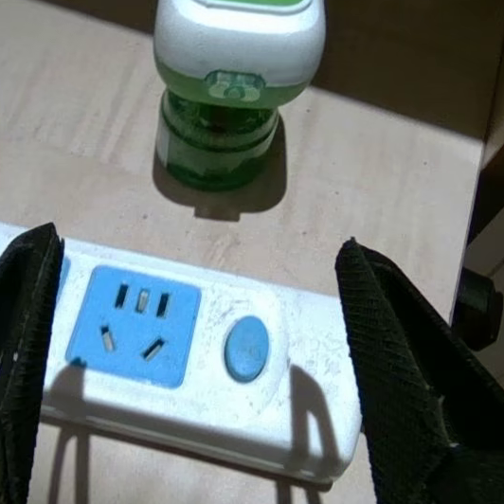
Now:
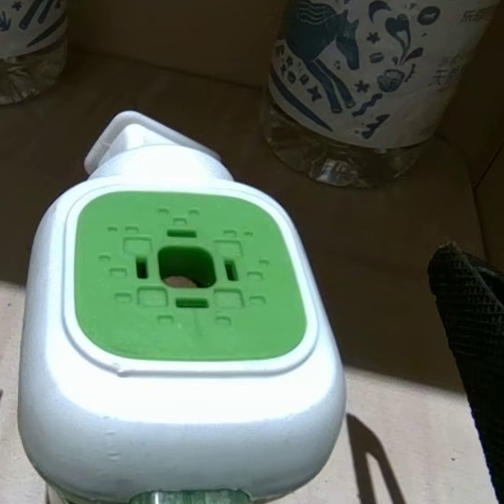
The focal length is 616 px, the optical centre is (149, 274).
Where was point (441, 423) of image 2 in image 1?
[423, 143]
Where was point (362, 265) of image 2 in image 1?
[397, 42]
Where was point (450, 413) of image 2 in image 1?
[431, 139]
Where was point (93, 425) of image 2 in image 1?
[192, 28]
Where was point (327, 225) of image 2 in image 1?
[377, 12]
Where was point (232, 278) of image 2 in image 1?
out of view
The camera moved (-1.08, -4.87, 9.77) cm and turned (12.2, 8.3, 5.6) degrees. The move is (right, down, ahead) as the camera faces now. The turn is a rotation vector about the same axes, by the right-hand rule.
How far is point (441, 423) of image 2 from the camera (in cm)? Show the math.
In image 1: (423, 143)
Lens distortion: small
Without the rotation = (423, 143) rotated by (-12.2, -8.3, -5.6) degrees = (310, 259)
Disparity in y = 259 - 423 = -164 px
Pixels from centre = 259 - 274 = -15 px
Depth = (focal length * move down - pixels from centre * move ahead) / disparity = (616 * (-4.87) - (-15) * 9.77) / (-164) = (-2999.92 - (-146.55)) / (-164) = -2853.37 / (-164) = 17.4 cm
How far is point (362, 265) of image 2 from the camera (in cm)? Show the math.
In image 1: (397, 42)
Lens distortion: small
Without the rotation = (397, 42) rotated by (-12.2, -8.3, -5.6) degrees = (273, 173)
Disparity in y = 173 - 265 = -92 px
Pixels from centre = 173 - 274 = -101 px
Depth = (focal length * move down - pixels from centre * move ahead) / disparity = (616 * (-4.87) - (-101) * 9.77) / (-92) = (-2999.92 - (-986.77)) / (-92) = -2013.15 / (-92) = 21.9 cm
